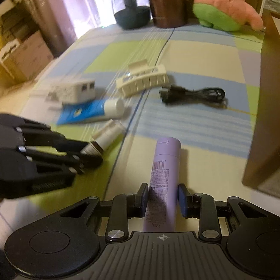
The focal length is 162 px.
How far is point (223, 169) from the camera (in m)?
0.178
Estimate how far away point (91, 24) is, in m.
1.152
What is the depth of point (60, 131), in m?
0.243
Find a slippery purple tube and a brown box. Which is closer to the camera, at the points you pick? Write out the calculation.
Slippery purple tube: at (163, 172), depth: about 13.7 cm
Brown box: at (277, 107), depth: about 10.7 cm
Comparison: 10.7 < 13.7
Answer: brown box
